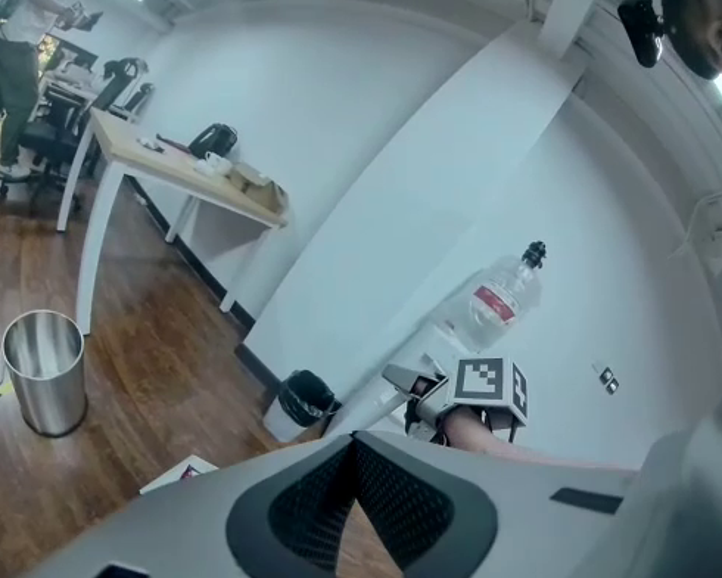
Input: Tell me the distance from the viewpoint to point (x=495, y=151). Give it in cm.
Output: 87.7 centimetres.
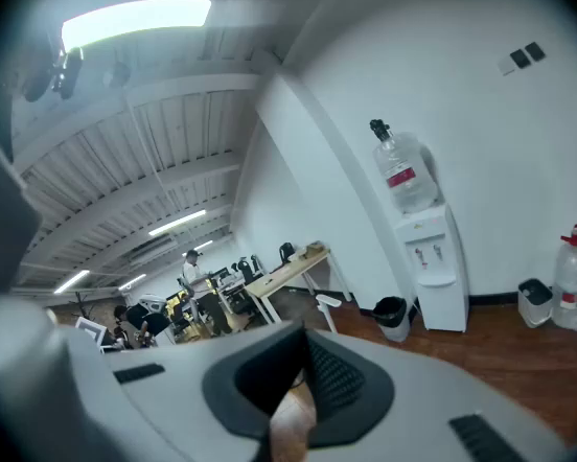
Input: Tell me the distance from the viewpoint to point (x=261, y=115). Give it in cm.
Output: 154.5 centimetres.
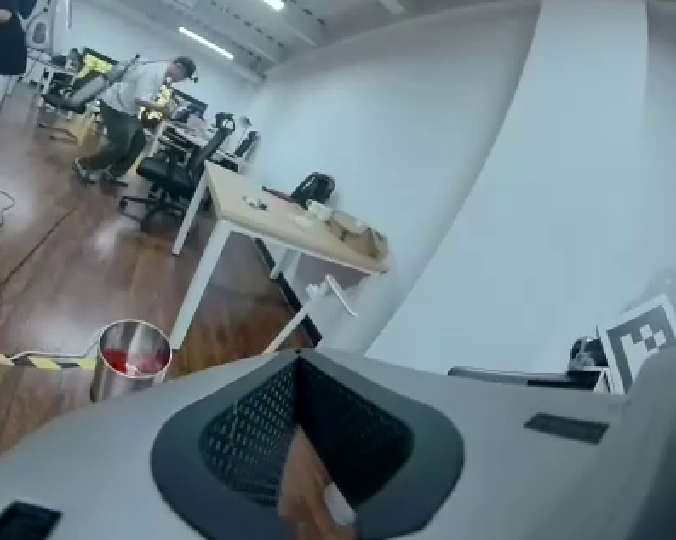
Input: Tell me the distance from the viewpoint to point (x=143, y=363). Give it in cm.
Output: 84.5 centimetres.
